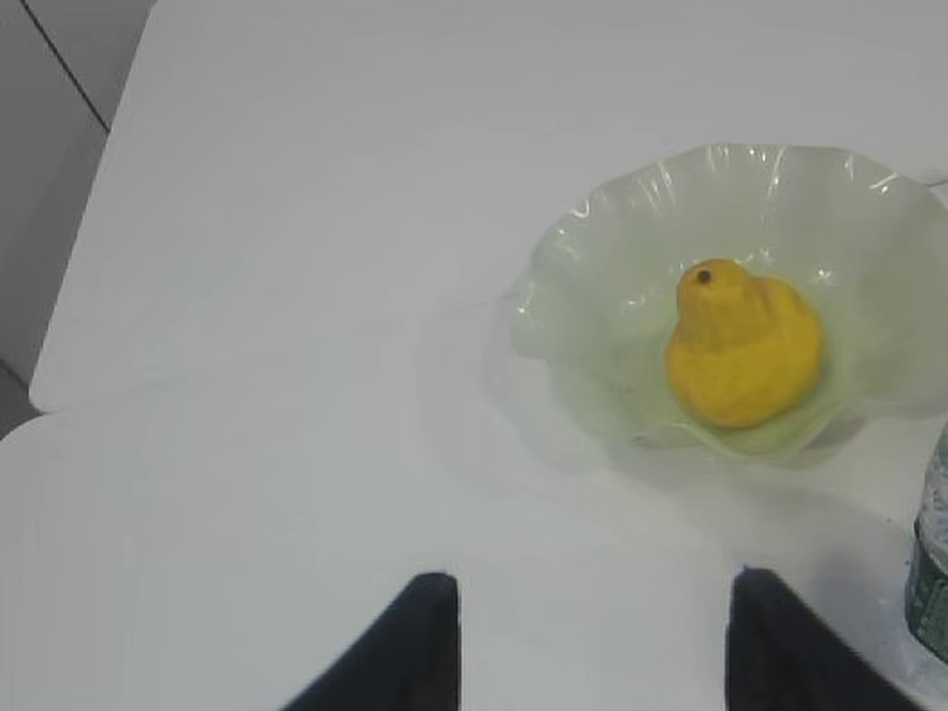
[request] The yellow pear seen at x=744, y=351 width?
[reply] 6.8 centimetres
[request] Depth of the yellow pear seen at x=744, y=351 from the viewer?
[reply] 39.1 centimetres
[request] Depth estimate for the pale green plate seen at x=823, y=219, please.
[reply] 48.1 centimetres
